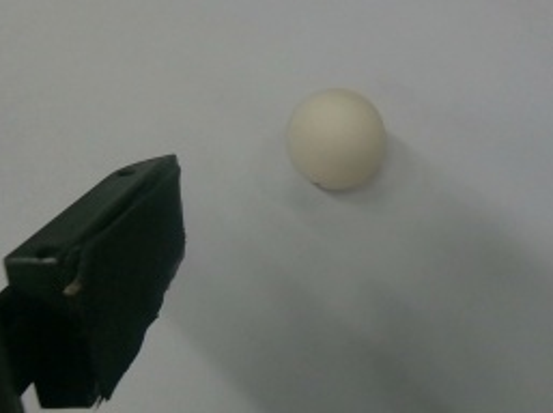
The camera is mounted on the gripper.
What distance is the cream-white ball at pixel (336, 132) from the camera at?
A: 17 cm
B: 28 cm
A
will need to grip the cream-white ball at pixel (336, 132), how wide is it
A: 6 cm
B: 4 cm
B
